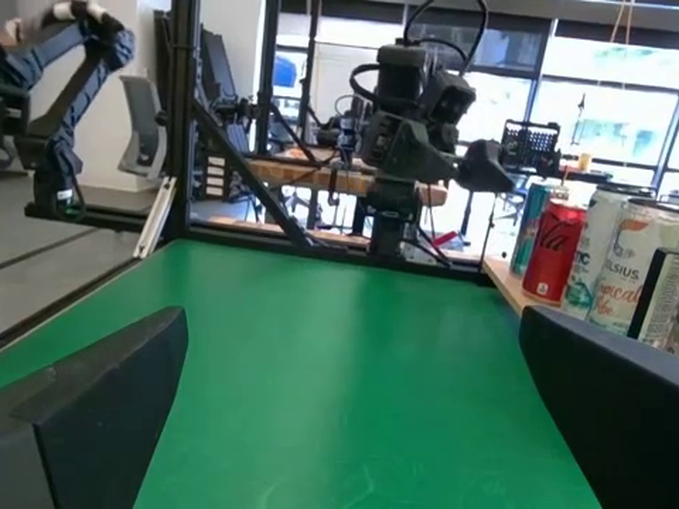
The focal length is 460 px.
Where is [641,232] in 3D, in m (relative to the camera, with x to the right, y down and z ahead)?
(0.271, -0.020, 0.421)

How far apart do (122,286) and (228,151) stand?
318mm

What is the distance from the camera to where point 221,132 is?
2.658ft

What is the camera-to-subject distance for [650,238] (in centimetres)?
41.7

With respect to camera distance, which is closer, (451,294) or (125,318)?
(125,318)

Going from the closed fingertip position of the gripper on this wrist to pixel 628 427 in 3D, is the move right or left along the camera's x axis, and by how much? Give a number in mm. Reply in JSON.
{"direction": "right", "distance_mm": 42}

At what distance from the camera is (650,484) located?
2.95 inches

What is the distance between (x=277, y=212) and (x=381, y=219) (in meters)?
0.19

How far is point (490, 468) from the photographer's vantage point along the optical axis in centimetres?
36.7

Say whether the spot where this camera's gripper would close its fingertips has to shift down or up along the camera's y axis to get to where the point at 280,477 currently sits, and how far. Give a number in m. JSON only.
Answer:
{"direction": "down", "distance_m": 0.141}

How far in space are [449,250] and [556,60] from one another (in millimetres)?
3874

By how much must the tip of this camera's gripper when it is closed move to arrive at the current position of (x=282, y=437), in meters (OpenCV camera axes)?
(-0.053, 0.129, 0.260)

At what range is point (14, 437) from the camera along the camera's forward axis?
0.05m

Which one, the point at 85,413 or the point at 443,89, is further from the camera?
the point at 443,89

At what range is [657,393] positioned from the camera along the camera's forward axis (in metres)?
0.07

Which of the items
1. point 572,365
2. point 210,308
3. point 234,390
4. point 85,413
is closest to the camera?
point 85,413

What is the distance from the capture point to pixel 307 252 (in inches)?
33.26

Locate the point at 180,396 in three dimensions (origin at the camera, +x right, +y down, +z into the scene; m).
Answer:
(-0.142, 0.127, 0.404)

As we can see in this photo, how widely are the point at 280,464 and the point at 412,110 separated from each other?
393mm

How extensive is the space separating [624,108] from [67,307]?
4576 millimetres

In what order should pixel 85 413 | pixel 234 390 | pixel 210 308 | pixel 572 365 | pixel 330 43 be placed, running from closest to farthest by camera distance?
pixel 85 413 < pixel 572 365 < pixel 234 390 < pixel 210 308 < pixel 330 43

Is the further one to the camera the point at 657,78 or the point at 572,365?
the point at 657,78

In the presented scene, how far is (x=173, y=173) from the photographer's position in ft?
2.60

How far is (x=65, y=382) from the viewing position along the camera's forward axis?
6.6cm

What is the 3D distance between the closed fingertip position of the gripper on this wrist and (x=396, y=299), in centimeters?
60.3

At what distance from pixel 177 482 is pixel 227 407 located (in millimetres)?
91

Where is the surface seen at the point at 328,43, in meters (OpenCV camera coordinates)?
(-0.091, -1.723, 3.735)
